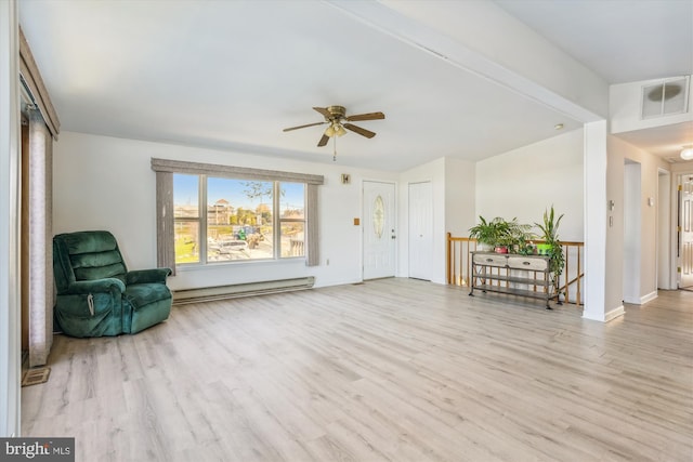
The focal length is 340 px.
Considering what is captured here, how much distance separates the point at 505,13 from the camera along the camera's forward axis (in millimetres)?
2721

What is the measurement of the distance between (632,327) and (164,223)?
6048mm

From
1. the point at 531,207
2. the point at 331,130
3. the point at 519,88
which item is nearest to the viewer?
the point at 519,88

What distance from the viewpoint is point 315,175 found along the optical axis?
630 centimetres

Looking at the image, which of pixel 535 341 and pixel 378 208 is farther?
pixel 378 208

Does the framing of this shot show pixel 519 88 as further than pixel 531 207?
No

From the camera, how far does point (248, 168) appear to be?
560cm

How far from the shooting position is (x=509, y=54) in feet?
9.06

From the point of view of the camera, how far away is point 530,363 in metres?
2.97

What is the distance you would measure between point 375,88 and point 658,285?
648 centimetres

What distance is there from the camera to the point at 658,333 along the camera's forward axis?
375 centimetres

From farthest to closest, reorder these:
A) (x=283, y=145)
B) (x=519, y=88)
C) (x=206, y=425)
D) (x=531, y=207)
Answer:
(x=531, y=207)
(x=283, y=145)
(x=519, y=88)
(x=206, y=425)

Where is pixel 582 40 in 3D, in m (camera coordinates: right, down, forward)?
(2.16, -1.75, 3.16)

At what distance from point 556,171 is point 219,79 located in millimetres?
5715

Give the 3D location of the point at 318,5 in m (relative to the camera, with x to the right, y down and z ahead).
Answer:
(-0.19, -1.58, 2.42)

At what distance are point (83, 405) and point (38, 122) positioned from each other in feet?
7.85

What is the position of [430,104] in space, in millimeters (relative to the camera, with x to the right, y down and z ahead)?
(1046, -1579, 4293)

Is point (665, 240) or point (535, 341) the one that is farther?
point (665, 240)

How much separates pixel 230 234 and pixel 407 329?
322cm

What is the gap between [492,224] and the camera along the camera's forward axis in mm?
5770

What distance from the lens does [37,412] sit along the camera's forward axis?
217 centimetres

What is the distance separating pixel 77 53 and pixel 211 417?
297cm

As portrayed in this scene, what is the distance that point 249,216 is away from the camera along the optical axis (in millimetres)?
5742
